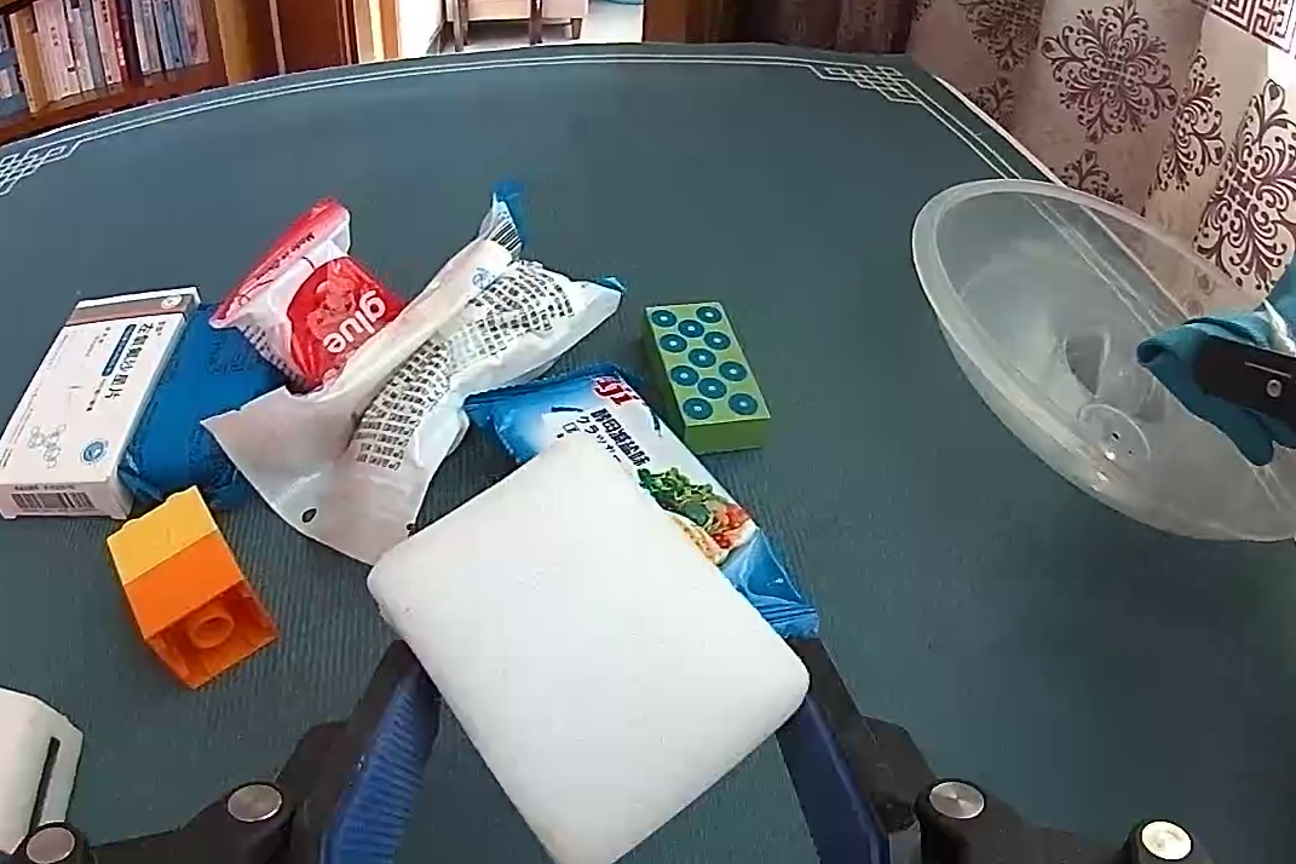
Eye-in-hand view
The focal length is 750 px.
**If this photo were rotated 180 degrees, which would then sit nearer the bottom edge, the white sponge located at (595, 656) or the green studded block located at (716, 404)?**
the green studded block

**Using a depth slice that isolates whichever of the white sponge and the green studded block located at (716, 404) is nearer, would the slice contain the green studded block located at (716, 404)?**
no

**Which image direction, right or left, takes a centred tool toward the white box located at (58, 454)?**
left

